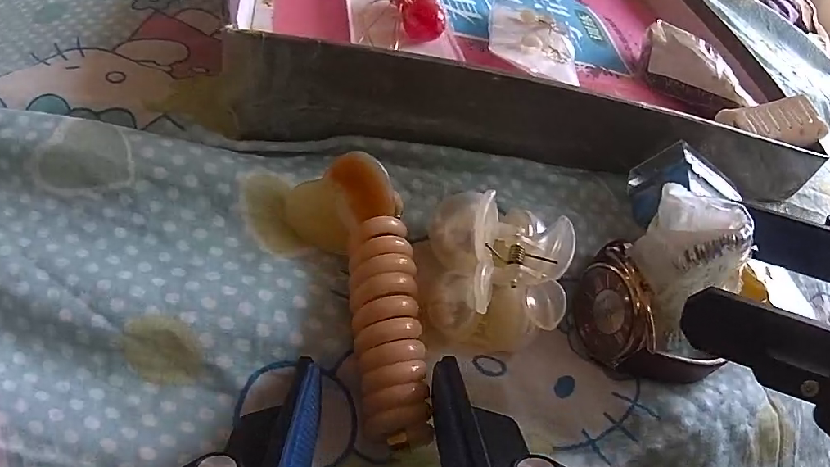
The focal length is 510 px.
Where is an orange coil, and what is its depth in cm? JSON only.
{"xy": [381, 258], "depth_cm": 12.7}
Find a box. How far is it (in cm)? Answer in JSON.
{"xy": [299, 80], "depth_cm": 13.5}
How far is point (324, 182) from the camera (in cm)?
13.7
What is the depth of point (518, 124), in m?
0.156
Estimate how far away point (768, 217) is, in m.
0.125
